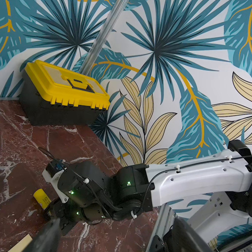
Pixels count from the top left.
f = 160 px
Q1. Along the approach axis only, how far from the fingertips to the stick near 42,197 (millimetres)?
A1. 258 mm.

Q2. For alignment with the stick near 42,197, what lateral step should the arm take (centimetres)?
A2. Left 19.6 cm.

